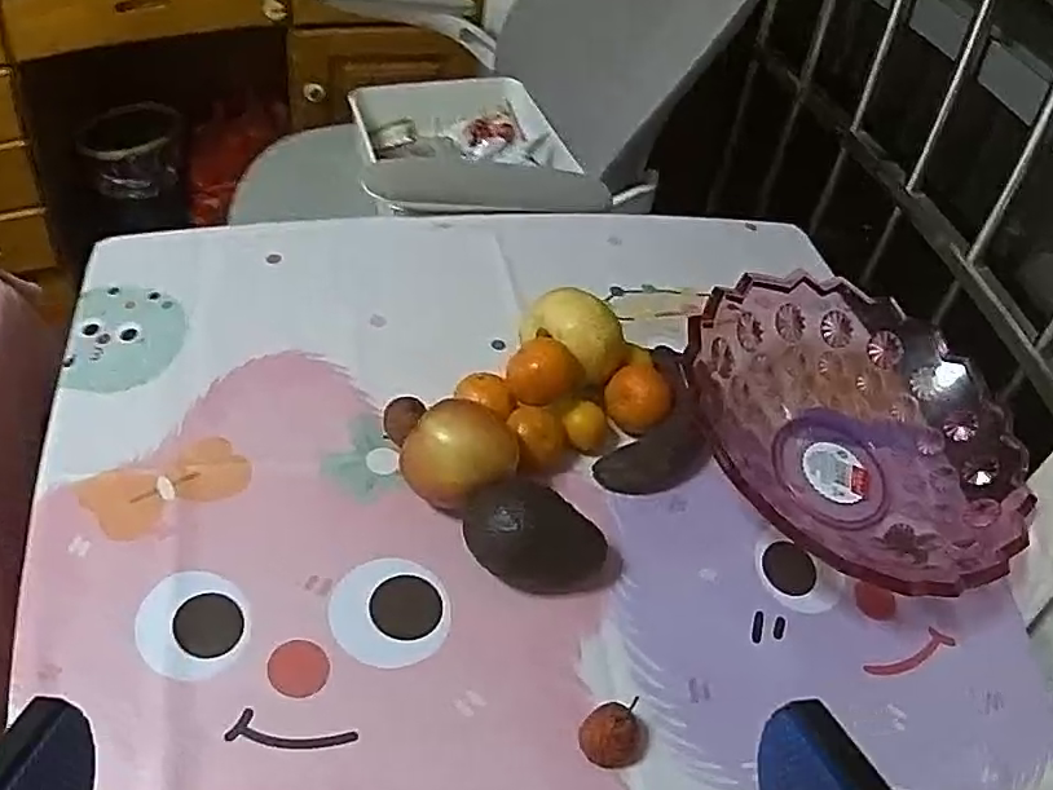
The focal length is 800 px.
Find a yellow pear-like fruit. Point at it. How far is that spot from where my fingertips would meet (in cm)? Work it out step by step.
Where the fingertips would meet: pixel (416, 690), depth: about 13.1 cm
Yellow pear-like fruit: pixel (576, 318), depth: about 50.5 cm
Ahead = object depth - fingertip depth = 50.5 - 13.1 = 37.4 cm
Right of the fingertips: about 10.3 cm
Down from the fingertips: about -14.1 cm
Straight-line distance = sqrt(ahead^2 + right^2 + down^2) = sqrt(37.4^2 + 10.3^2 + (-14.1)^2) = 41.3 cm
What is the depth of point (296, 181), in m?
1.039
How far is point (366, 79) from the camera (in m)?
1.279
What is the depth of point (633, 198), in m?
0.804
